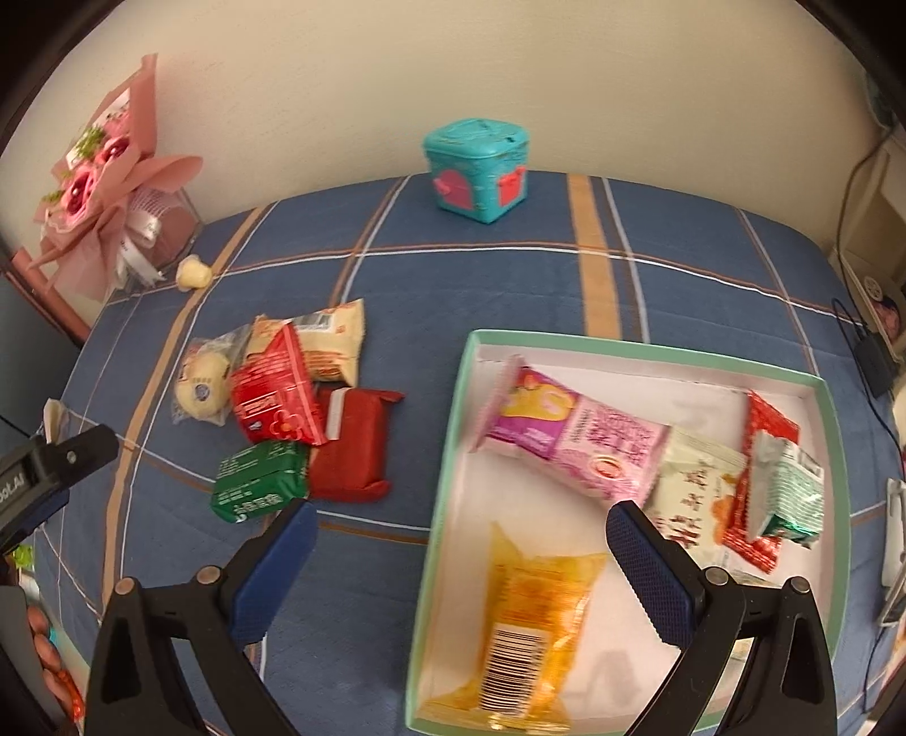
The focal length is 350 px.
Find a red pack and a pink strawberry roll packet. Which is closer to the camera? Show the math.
Red pack: pixel (275, 405), depth ≈ 18.2 cm
Pink strawberry roll packet: pixel (595, 448), depth ≈ 16.1 cm
Depths: 16.1 < 18.2
Closer: pink strawberry roll packet
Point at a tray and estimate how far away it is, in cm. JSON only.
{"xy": [690, 389], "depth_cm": 20.2}
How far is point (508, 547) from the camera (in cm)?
15.3
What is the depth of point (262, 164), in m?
0.367
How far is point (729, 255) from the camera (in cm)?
25.6
